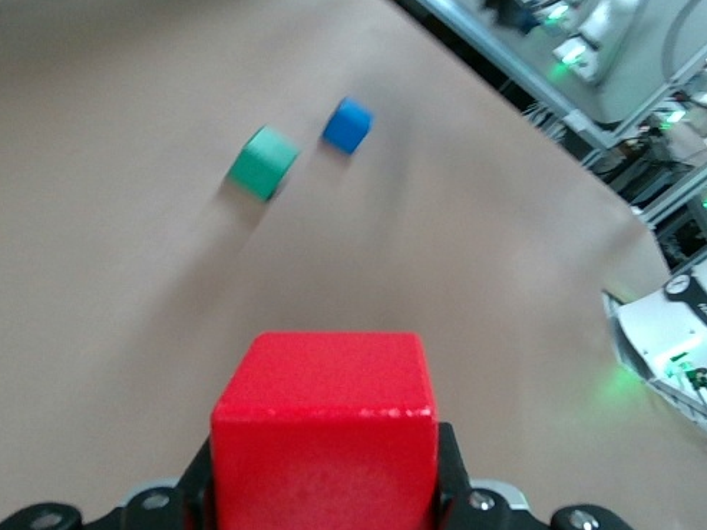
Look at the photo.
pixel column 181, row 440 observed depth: 38.4cm
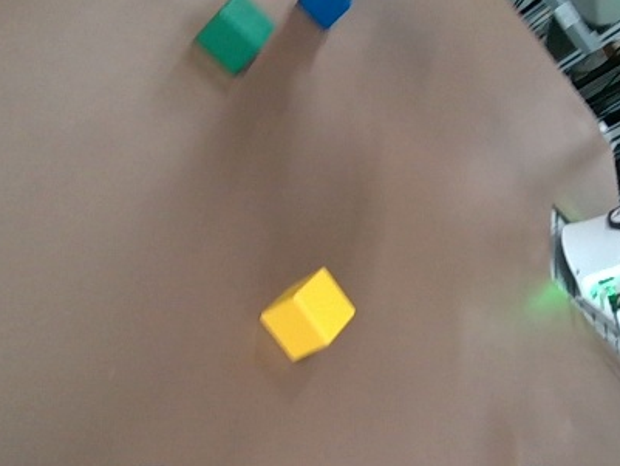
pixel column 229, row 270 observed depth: 51.7cm
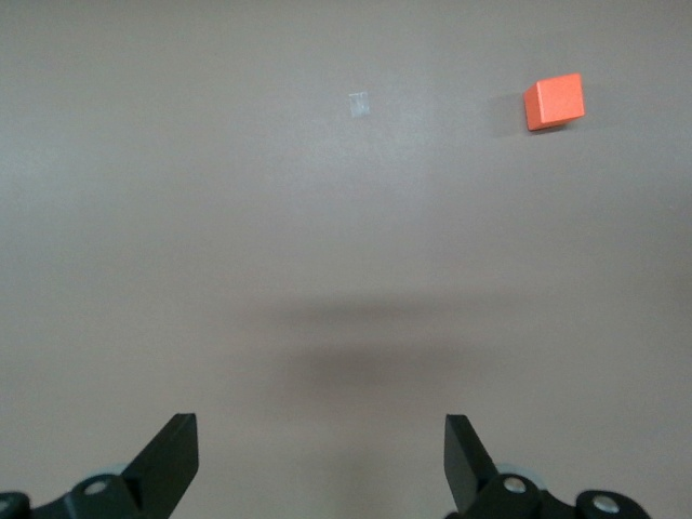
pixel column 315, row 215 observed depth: 56.3cm
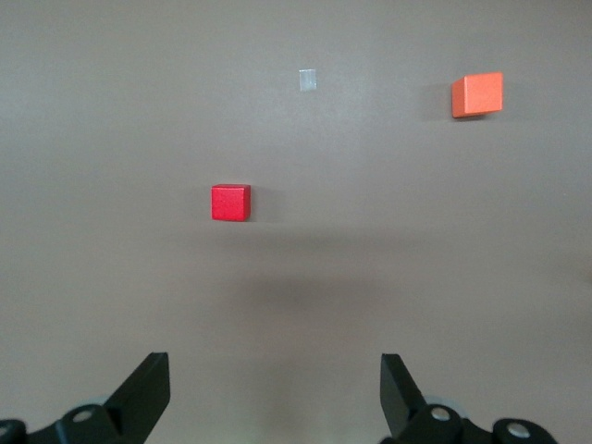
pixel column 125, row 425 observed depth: 11.4cm
